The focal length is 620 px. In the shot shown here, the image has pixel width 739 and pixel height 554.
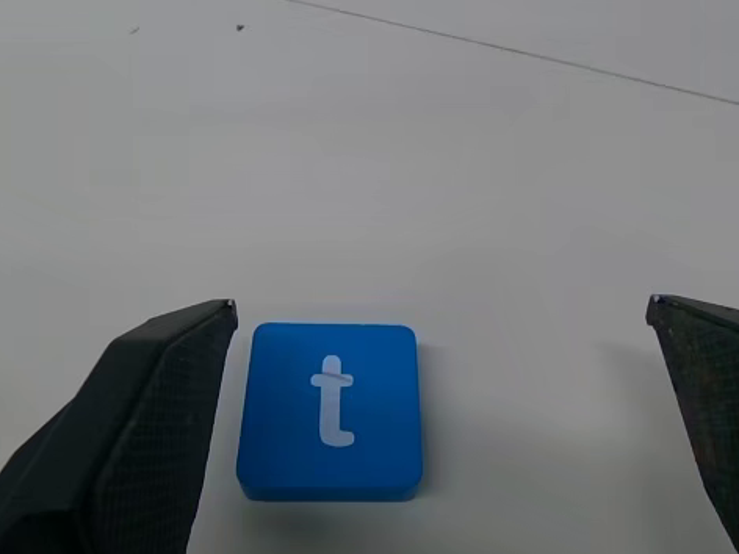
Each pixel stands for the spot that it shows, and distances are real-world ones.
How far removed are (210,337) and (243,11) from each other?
14.7 centimetres

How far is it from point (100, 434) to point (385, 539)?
0.056m

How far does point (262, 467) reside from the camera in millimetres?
97

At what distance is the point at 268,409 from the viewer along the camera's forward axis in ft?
0.337

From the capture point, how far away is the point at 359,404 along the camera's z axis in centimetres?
10.4

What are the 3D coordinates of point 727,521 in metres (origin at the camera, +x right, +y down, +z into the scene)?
(0.046, 0.032, 0.079)

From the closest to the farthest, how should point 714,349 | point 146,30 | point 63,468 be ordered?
point 63,468 < point 714,349 < point 146,30

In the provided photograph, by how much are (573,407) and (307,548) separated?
5.4 centimetres

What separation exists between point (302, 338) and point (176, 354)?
0.120ft

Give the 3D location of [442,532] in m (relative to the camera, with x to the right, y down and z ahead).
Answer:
(0.012, 0.042, 0.102)

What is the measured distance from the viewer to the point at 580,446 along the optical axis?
0.110 meters

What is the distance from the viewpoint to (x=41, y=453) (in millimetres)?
61

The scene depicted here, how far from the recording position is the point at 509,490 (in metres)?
0.106

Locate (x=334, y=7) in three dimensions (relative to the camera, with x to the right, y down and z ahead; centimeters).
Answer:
(-1.2, -9.0, 20.2)

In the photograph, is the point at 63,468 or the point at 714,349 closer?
the point at 63,468

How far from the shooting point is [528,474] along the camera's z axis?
0.354 ft

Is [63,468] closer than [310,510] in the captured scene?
Yes

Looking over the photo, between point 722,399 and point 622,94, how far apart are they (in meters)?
0.125

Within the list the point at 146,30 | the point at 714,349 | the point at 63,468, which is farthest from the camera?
the point at 146,30

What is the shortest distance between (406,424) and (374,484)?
1.1 centimetres

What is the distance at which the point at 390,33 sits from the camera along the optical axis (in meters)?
0.194

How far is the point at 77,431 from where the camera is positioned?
0.063 m
